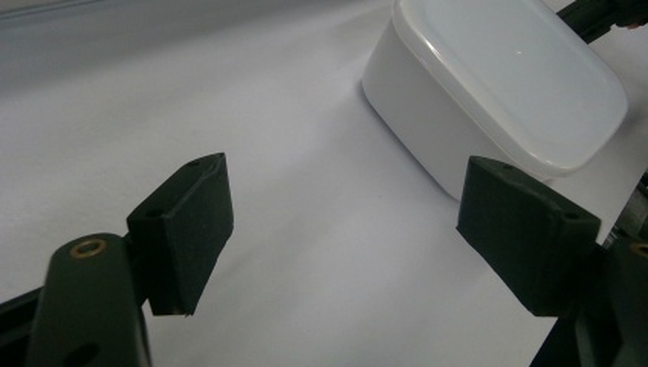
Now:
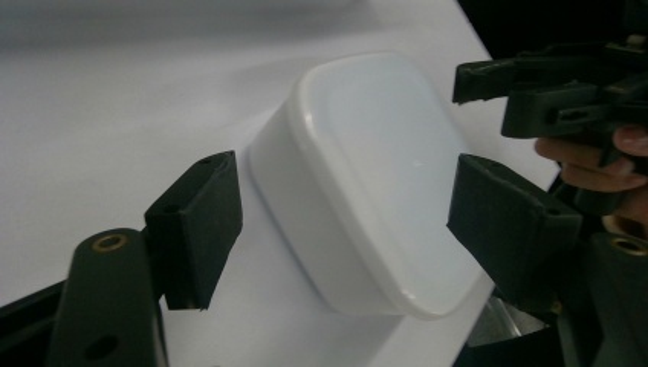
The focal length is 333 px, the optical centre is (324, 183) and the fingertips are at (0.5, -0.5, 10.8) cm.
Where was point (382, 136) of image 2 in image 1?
[480, 31]
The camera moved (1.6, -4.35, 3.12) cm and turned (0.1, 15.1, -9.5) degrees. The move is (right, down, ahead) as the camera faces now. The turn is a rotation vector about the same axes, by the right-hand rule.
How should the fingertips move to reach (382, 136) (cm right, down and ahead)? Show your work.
In image 1: (480, 31)
Lens distortion: small
Corrected for the turn = (480, 31) rotated by (-0.1, -15.1, 9.5) degrees = (403, 64)
Disparity in y = 64 - 136 = -72 px
Pixels from centre = 64 - 183 = -119 px
Depth = (focal length * move down - pixels from centre * move ahead) / disparity = (333 * (-4.35) - (-119) * 3.12) / (-72) = (-1448.55 - (-371.28)) / (-72) = -1077.27 / (-72) = 15.0 cm
Right of the camera = (x - centre x) * depth / focal length = (382 - 324) * 15.0 / 333 = 2.6 cm
Down from the camera = (y - centre y) * depth / focal length = (136 - 183) * 15.0 / 333 = -2.1 cm
From the fingertips = (right, down, depth) - fingertips = (2.6, -2.1, 15.0) - (0.5, -0.5, 10.8) = (2.1, -1.6, 4.2) cm
Is that point where the fingertips would close? no
